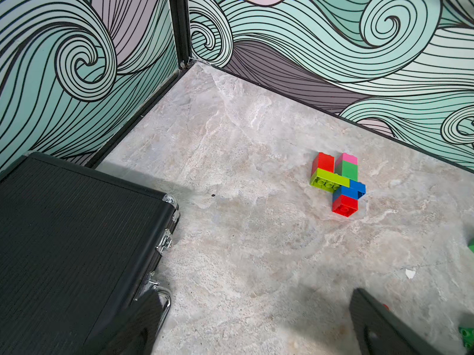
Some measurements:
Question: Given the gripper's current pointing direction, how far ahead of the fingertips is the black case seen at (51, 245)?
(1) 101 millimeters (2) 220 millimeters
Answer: 1

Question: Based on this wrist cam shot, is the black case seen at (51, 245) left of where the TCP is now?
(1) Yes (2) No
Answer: 1

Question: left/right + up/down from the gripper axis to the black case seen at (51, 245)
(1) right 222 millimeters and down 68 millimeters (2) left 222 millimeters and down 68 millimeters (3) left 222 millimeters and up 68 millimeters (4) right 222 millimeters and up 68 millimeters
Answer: 2

